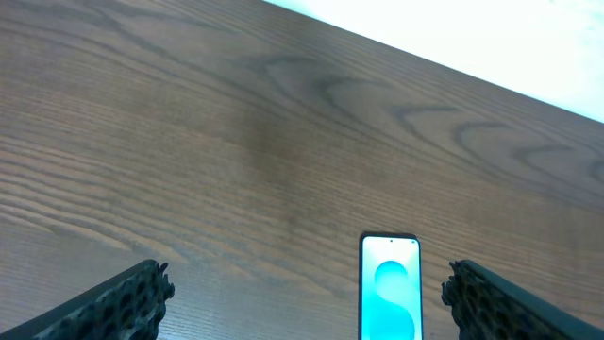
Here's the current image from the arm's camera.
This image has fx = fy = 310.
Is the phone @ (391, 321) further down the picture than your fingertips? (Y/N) Y
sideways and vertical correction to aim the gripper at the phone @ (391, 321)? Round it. 4 inches right and 9 inches down
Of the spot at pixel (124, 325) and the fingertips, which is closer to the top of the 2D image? the fingertips
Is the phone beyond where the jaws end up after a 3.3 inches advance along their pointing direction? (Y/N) Y
